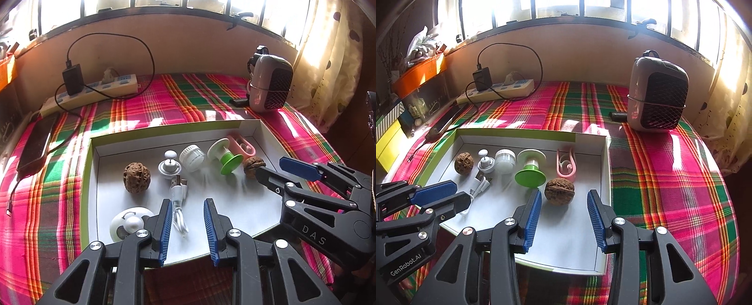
depth order the spot at column 278, row 173 vs the tray at column 91, row 153 - farther	the tray at column 91, row 153
3D distance between the walnut at column 136, row 177 and the tray at column 91, row 153	2.6 in
depth to the white round gadget at column 127, row 225	4.3 in
